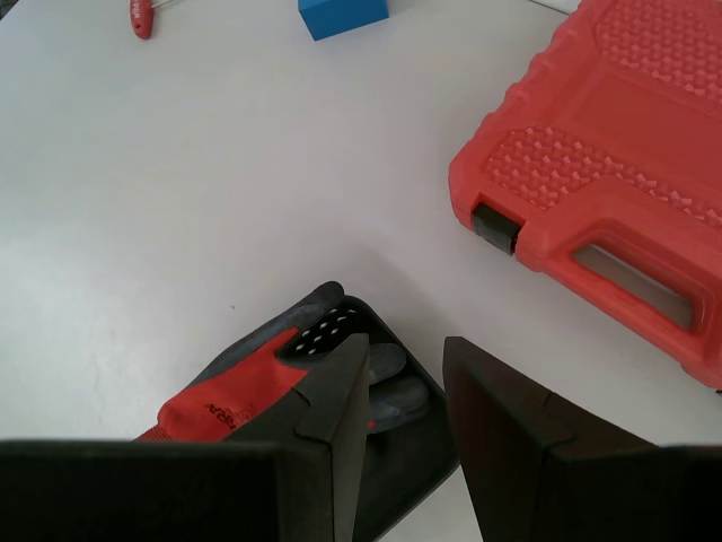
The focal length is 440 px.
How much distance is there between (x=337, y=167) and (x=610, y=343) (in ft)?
0.834

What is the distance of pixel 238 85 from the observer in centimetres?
43.9

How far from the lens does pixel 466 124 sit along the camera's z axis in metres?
0.360

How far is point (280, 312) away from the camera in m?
0.367

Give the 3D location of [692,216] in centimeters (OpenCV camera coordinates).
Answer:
(17.8, -3.2, 23.8)

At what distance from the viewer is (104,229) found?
1.452 feet

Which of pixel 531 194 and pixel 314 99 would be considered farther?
pixel 314 99

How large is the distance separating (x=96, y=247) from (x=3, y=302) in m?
0.126

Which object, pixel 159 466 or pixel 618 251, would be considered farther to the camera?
pixel 618 251

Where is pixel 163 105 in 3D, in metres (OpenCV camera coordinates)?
(-0.219, -0.179, 0.462)

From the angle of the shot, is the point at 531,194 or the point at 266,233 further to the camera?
the point at 266,233

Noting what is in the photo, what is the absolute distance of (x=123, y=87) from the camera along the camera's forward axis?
1.594ft

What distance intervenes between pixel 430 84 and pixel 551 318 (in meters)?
0.223

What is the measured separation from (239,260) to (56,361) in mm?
215

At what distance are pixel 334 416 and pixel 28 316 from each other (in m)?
0.515

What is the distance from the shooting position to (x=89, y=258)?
0.440 metres

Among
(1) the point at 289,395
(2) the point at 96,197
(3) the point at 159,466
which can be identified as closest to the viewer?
(3) the point at 159,466

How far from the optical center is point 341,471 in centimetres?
6.4

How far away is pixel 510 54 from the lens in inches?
14.35

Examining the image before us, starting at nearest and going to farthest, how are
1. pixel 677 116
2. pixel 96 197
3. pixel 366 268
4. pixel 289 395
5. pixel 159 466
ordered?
pixel 159 466 < pixel 289 395 < pixel 677 116 < pixel 366 268 < pixel 96 197

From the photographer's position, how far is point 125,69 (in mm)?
493

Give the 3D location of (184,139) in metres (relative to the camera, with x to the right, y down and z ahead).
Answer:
(-0.187, -0.137, 0.441)

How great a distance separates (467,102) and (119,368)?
15.40 inches
